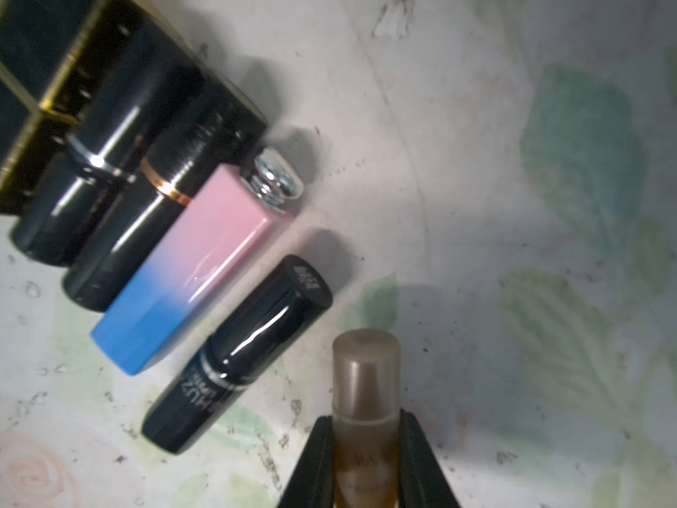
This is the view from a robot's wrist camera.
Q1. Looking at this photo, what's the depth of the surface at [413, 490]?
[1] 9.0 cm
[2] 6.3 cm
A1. 2

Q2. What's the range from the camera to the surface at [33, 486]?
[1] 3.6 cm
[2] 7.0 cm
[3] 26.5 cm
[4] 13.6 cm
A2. 4

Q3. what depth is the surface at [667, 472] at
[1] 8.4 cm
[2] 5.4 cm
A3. 1

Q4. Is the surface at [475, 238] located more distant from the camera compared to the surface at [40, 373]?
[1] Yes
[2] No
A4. 2

